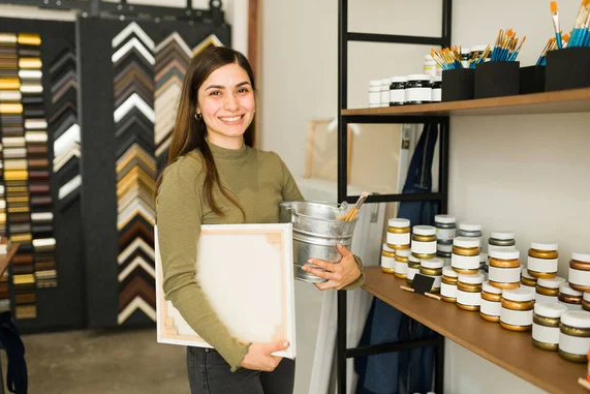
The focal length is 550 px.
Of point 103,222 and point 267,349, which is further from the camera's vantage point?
point 103,222

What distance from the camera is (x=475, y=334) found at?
130cm

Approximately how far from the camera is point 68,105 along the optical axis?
12.5 ft

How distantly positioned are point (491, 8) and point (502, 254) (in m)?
0.82

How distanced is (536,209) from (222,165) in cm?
90

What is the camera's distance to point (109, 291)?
149 inches

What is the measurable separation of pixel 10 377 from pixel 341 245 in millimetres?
1706

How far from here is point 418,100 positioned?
1539 mm

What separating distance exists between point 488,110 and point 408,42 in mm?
483

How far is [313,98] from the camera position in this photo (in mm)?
2935

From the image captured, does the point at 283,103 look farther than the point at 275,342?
Yes

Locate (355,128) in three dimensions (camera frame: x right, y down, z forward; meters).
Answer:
(0.27, -0.30, 2.47)

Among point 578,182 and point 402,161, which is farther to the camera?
point 402,161

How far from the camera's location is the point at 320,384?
83.8 inches

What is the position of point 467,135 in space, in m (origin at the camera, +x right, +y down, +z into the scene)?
(0.59, -0.21, 1.88)

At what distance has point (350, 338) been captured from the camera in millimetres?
2051

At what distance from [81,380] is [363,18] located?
8.25 ft

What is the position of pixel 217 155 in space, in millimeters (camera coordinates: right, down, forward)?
(-203, -108, 1453)

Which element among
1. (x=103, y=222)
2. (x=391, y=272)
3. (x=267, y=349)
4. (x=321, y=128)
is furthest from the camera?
(x=103, y=222)

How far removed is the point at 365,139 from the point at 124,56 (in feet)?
6.65

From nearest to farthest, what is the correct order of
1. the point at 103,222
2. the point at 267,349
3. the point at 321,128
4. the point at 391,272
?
the point at 267,349 < the point at 391,272 < the point at 321,128 < the point at 103,222

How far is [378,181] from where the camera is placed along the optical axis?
228cm

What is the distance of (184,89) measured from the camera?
1.45 meters
